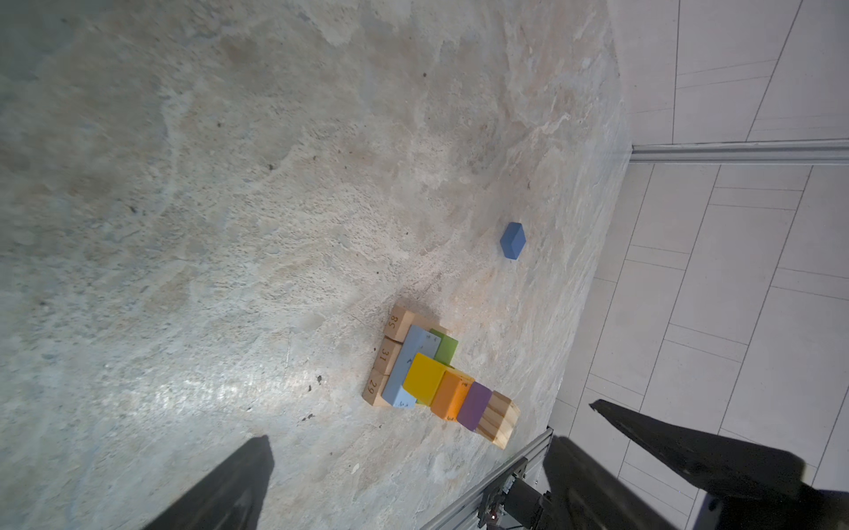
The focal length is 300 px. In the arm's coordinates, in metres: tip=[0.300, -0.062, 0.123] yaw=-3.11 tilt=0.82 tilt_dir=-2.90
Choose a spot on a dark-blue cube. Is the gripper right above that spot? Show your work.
Dark-blue cube: pixel (513, 241)
Where the gripper would land: (258, 332)
Gap right in the picture ~ 0.282 m
Gap up in the picture ~ 0.013 m
Picture right, in the arm's axes = (cos(yaw), sin(yaw)) = (cos(-3.11), sin(-3.11)) = (-1.000, -0.032)
Picture up, in the arm's axes = (-sin(yaw), cos(yaw)) = (0.032, -1.000)
Move = gap right * picture right + gap up * picture up = 0.282 * (-1.000, -0.032) + 0.013 * (0.032, -1.000) = (-0.282, -0.022) m
Goal = tip + move = (0.300, -0.062) + (-0.282, -0.022) = (0.018, -0.084) m
Length of the move = sqrt((-0.282)**2 + (-0.022)**2) = 0.283 m
Lined up (within 0.02 m)? 0.283 >= 0.02, so no
